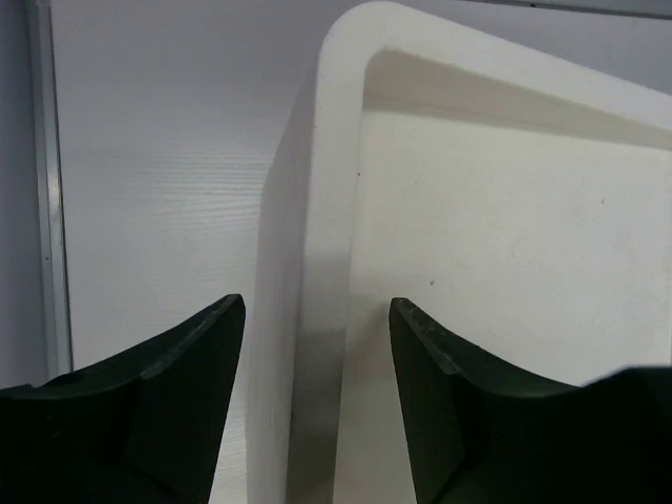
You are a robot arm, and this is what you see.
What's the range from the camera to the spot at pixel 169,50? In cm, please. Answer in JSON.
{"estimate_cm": 36.6}
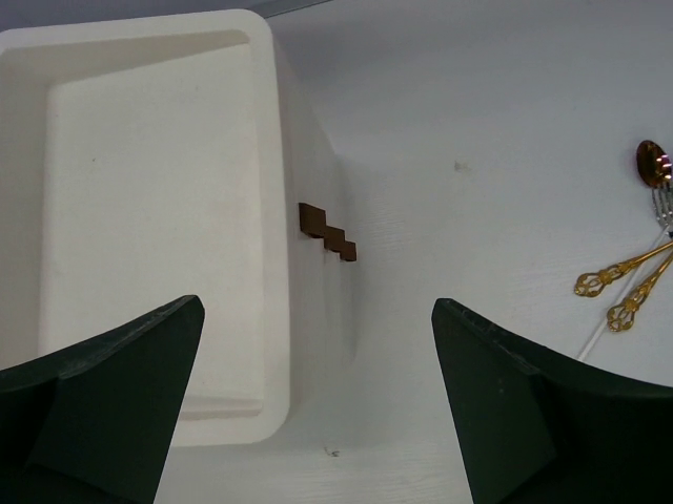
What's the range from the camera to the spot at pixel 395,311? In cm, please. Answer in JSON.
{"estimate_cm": 47.0}
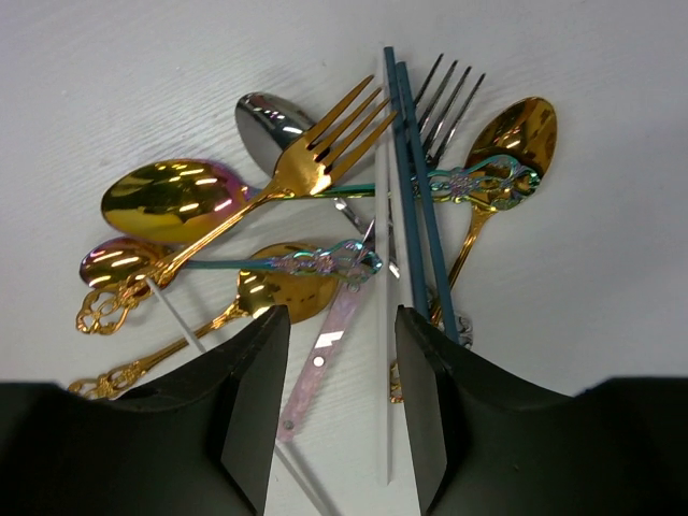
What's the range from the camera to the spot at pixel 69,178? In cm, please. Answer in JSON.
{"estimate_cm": 22.8}
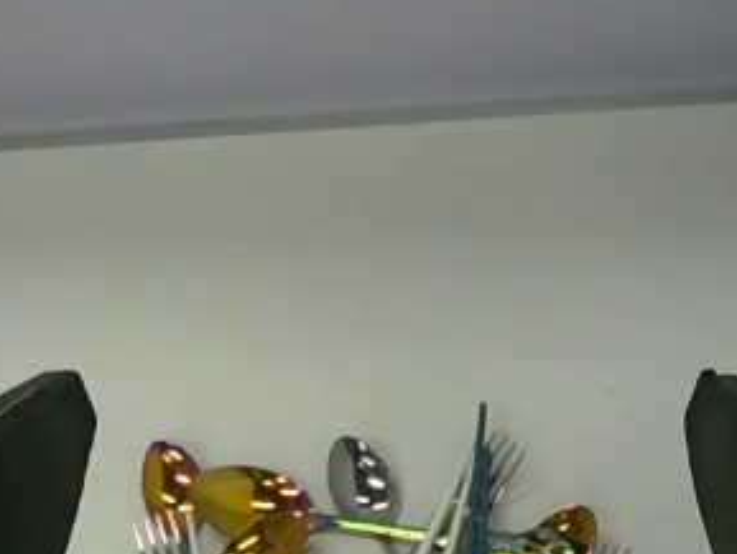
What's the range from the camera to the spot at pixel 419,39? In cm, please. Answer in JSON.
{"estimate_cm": 72.6}
